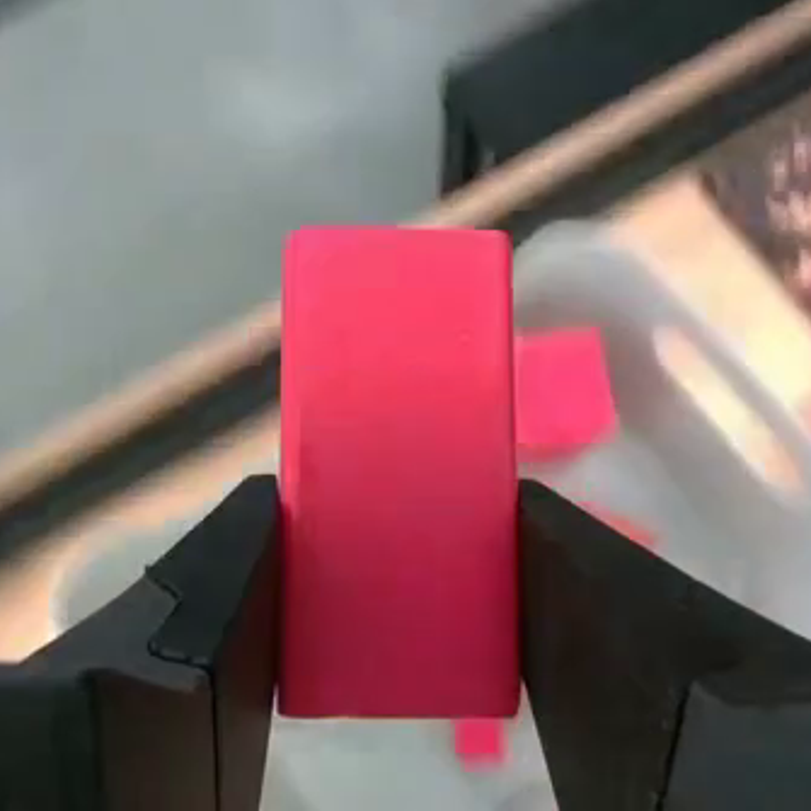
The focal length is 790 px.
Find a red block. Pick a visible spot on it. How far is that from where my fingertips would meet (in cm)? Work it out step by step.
Where the fingertips would meet: at (399, 519), depth ≈ 11.0 cm
Red block: at (398, 335), depth ≈ 10.1 cm
Forward = object depth − fingertip depth = 10.1 − 11.0 = -0.9 cm
Right of the fingertips ≈ -0.1 cm
Down from the fingertips ≈ -2.5 cm
Straight-line distance = √(forward² + right² + down²) = √((-0.9)² + (-0.1)² + (-2.5)²) = 2.7 cm
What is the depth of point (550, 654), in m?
0.085
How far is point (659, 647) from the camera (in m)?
0.063
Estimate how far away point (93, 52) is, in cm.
136.3
